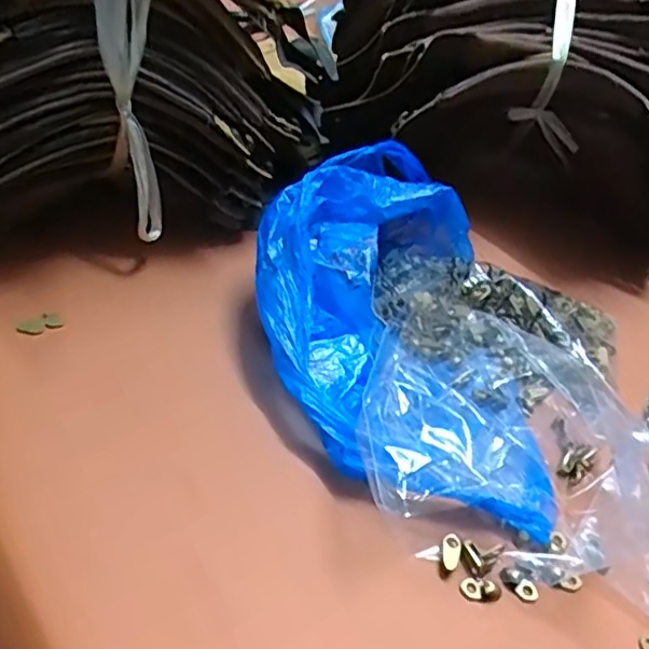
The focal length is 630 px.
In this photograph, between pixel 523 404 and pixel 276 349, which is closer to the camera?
pixel 276 349

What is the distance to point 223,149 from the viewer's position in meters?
0.40

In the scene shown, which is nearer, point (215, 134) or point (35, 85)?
point (35, 85)

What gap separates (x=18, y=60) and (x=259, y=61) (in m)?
0.15

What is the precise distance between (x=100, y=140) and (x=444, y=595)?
12.22 inches

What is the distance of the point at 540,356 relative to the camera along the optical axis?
392 mm

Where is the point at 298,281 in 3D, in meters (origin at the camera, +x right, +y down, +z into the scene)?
(-0.015, -0.024, 0.356)

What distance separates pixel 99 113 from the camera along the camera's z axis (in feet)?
1.21

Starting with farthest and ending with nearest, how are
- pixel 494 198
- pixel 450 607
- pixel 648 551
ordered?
pixel 494 198 > pixel 648 551 > pixel 450 607

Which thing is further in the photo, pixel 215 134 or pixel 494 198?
pixel 494 198

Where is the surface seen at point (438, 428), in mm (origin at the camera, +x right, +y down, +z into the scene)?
(62, 57, 345)

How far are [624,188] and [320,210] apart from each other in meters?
0.24

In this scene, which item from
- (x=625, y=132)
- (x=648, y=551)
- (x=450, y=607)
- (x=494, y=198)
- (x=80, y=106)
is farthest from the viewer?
(x=494, y=198)

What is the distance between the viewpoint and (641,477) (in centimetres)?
34.8

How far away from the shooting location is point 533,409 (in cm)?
37.4

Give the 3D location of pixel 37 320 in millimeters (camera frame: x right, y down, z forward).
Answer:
(-167, -2, 368)

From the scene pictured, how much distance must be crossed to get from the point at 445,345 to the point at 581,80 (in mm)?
218

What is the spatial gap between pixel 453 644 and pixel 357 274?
0.19 meters

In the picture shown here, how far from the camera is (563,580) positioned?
29.8 centimetres

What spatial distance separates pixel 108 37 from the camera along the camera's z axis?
306 mm

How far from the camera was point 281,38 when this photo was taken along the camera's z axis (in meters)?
0.41

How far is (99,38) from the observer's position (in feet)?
1.00

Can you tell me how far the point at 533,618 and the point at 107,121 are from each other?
0.34 meters
